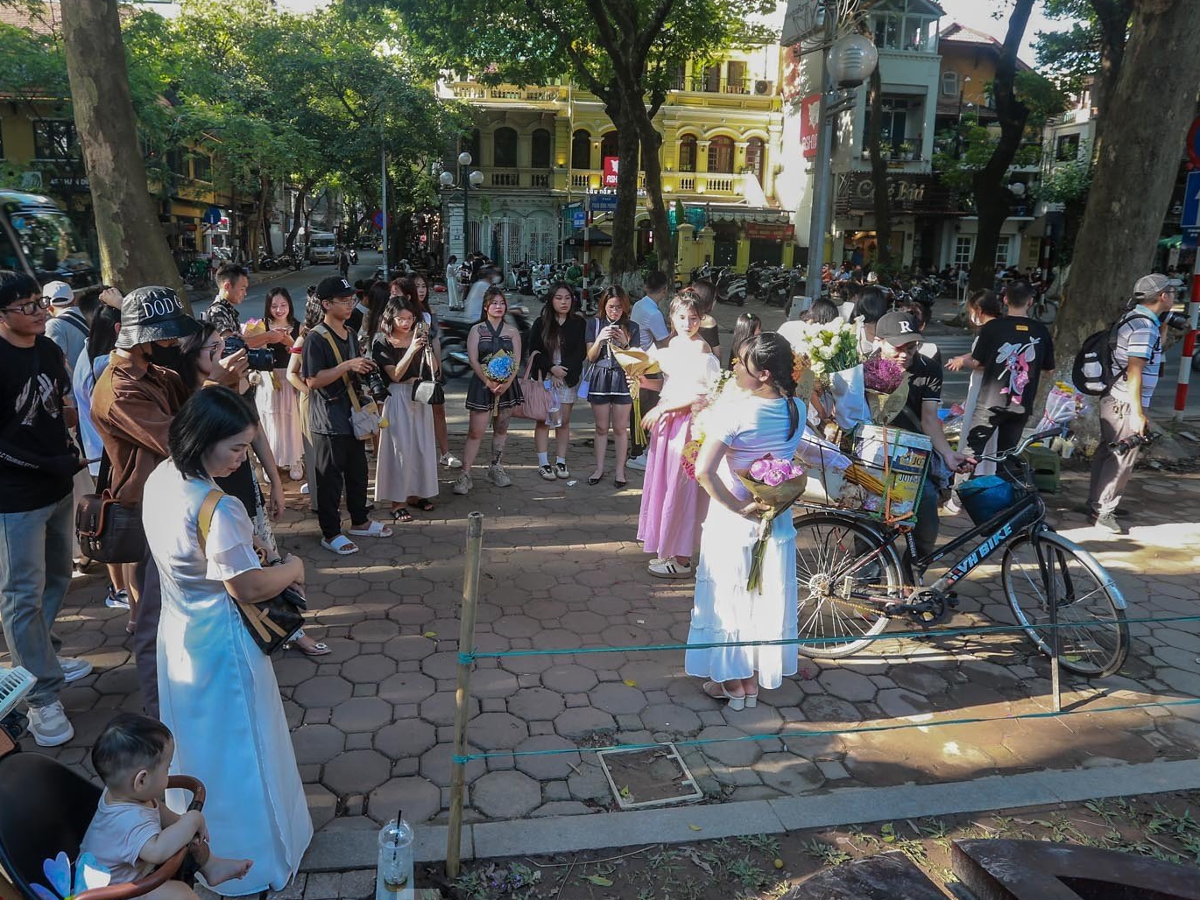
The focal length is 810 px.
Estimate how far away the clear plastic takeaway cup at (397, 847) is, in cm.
225.0
